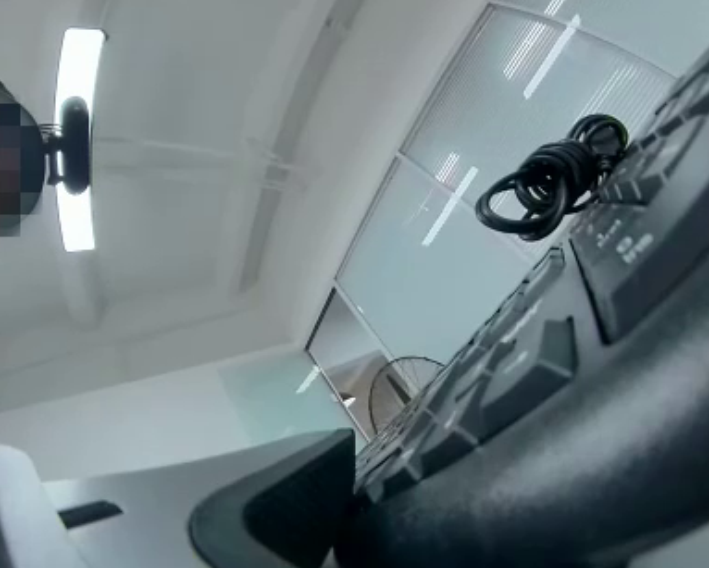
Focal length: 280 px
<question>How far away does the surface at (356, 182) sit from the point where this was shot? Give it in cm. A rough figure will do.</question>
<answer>Depth: 187 cm.</answer>
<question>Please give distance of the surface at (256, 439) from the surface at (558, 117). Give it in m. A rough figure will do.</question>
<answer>~2.65 m</answer>
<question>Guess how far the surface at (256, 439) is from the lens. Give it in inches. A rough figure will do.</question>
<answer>Its depth is about 74 in.</answer>
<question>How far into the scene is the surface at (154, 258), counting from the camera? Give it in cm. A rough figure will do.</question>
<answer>Approximately 229 cm.</answer>
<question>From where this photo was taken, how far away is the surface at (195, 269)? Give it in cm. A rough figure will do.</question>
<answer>It's 261 cm away.</answer>
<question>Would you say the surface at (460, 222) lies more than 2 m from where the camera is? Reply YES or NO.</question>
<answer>NO</answer>
